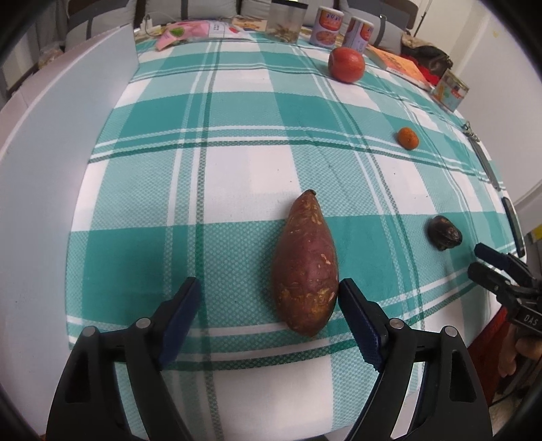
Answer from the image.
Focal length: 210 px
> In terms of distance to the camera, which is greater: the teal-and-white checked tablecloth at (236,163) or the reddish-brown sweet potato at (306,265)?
The teal-and-white checked tablecloth.
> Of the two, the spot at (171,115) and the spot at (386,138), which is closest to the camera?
The spot at (171,115).
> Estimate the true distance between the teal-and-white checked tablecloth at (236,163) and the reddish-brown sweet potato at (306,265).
~0.109 m.
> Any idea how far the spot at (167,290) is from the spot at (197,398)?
~0.076 m.
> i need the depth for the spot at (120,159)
~0.158 m.
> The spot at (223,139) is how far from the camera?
~0.181 m.
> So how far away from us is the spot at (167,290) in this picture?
~0.121 m.
